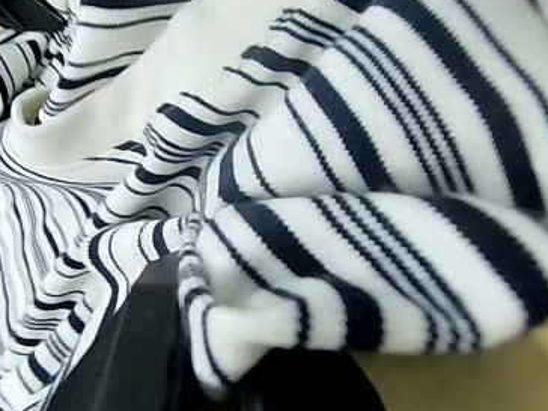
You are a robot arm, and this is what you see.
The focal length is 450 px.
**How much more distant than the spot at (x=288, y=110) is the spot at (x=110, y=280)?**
1.6 in

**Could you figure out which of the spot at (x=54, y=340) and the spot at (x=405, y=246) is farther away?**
the spot at (x=54, y=340)

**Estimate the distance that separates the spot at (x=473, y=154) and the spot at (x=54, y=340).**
5.2 in

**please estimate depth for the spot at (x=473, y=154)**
2.9 in

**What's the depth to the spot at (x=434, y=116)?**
2.9 in

